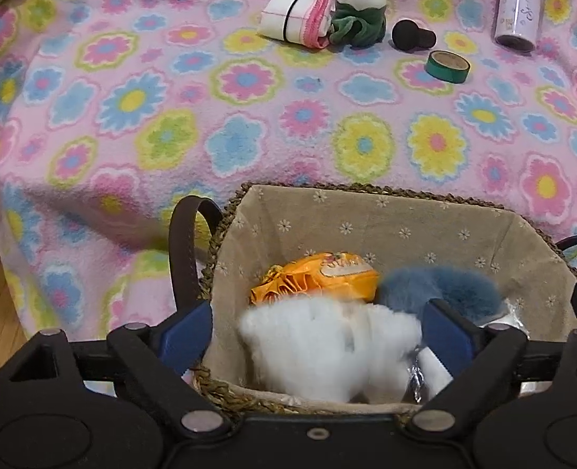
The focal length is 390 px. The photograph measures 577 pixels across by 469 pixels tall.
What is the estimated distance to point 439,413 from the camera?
61 millimetres

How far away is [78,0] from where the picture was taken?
1.257 feet

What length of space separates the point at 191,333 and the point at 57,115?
0.30 meters

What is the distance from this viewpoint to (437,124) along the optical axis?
31.4 cm

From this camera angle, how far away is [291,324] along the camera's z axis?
0.636ft

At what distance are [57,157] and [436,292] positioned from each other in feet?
1.05

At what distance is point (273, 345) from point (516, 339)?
12.6 centimetres

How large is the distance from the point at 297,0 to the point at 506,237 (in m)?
0.32

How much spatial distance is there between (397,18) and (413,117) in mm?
256

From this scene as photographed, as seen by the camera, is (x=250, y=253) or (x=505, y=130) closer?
(x=250, y=253)

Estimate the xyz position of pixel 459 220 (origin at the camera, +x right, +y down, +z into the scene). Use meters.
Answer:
(0.133, -0.010, 0.287)

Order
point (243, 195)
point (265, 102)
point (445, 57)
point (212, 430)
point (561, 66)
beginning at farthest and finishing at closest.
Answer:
point (561, 66) > point (445, 57) > point (265, 102) > point (243, 195) > point (212, 430)

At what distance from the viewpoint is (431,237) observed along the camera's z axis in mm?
293

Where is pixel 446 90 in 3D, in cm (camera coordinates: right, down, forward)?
(16.1, -14.8, 36.2)

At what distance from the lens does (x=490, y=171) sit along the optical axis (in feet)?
0.97

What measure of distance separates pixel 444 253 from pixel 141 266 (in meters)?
0.25

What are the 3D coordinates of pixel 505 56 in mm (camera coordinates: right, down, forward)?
(295, -243, 438)

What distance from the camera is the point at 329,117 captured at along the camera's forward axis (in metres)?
0.30

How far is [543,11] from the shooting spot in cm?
42.9

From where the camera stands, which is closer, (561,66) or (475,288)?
(475,288)

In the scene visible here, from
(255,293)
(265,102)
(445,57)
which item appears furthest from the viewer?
(445,57)

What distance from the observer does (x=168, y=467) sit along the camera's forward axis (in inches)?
2.02

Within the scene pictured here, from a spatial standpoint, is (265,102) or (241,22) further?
(241,22)
